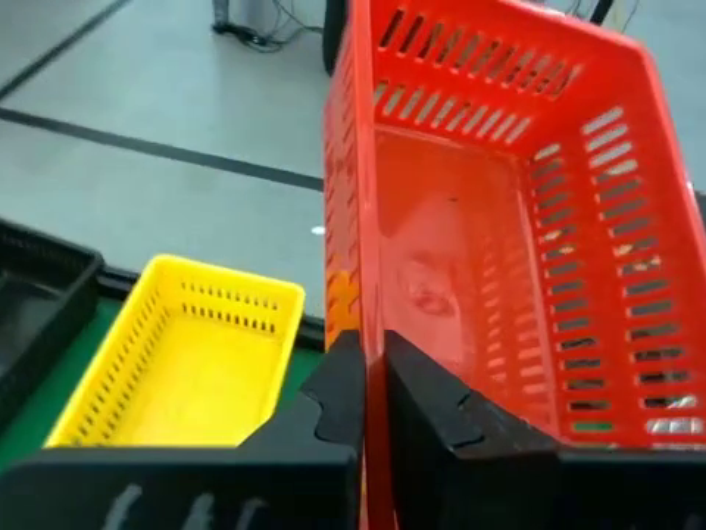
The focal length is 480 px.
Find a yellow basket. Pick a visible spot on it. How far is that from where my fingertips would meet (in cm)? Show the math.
Where the fingertips would meet: at (364, 348), depth ≈ 10.9 cm
Yellow basket: at (178, 387), depth ≈ 34.1 cm
Forward = object depth - fingertip depth = 34.1 - 10.9 = 23.2 cm
Right of the fingertips ≈ -11.1 cm
Down from the fingertips ≈ 6.8 cm
Distance = sqrt(forward^2 + right^2 + down^2) = sqrt(23.2^2 + (-11.1)^2 + 6.8^2) = 26.6 cm
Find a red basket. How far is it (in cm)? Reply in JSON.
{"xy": [518, 249], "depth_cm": 18.2}
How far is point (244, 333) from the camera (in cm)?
37.1
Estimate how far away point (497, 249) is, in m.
0.180
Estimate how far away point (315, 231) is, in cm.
157.8
